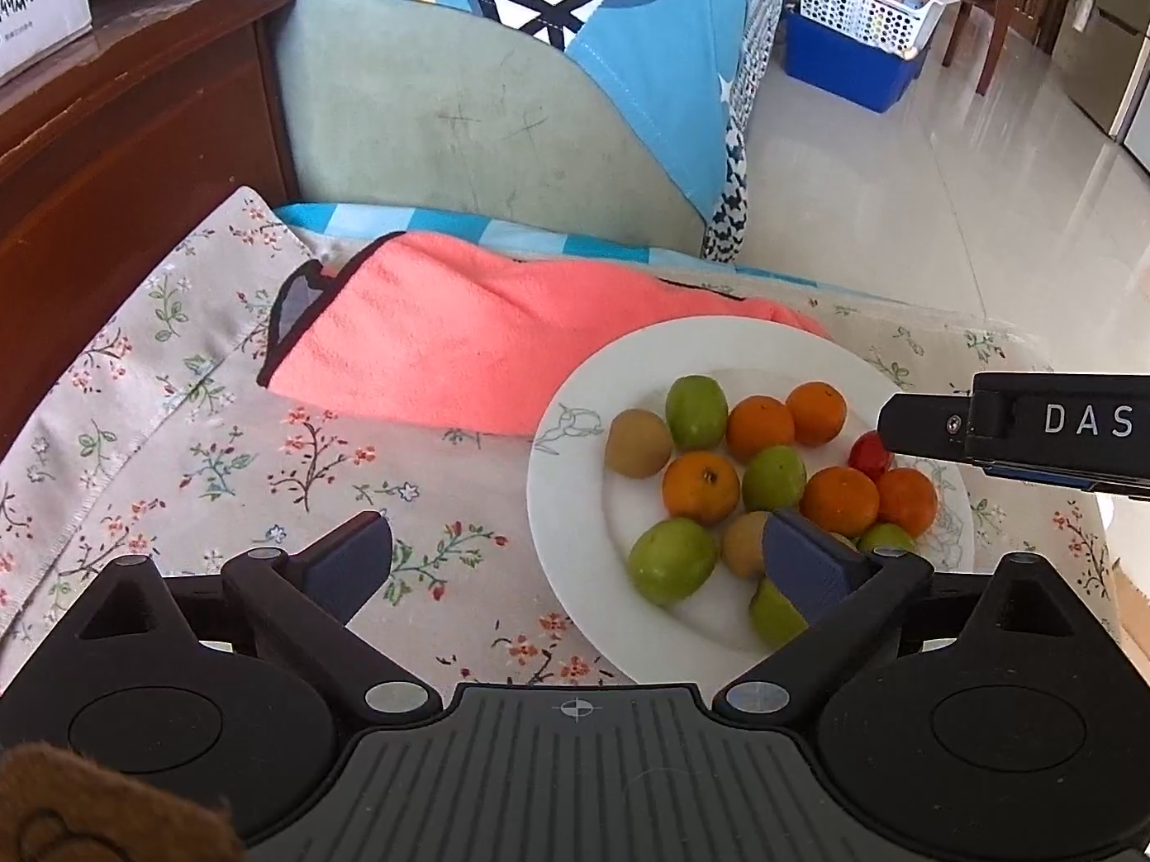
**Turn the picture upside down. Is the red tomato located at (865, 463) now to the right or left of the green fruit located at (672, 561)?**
left

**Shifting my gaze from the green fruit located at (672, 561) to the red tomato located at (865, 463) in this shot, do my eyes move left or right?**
right

